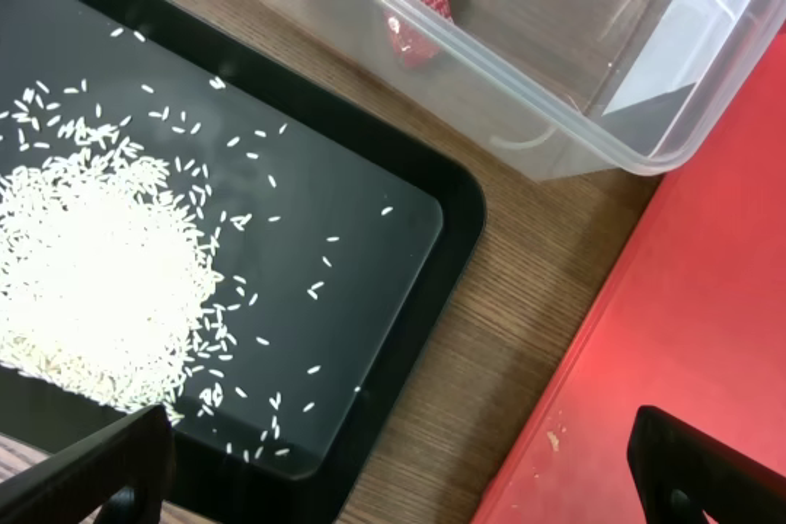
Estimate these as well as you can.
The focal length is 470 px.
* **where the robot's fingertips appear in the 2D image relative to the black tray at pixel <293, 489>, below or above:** above
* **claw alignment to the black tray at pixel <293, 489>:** left 56 mm / down 134 mm
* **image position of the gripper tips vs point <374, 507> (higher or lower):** higher
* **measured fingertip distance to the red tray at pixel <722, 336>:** 264 mm
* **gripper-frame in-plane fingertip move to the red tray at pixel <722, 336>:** right 189 mm / down 90 mm
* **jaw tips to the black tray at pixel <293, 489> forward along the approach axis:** 91 mm
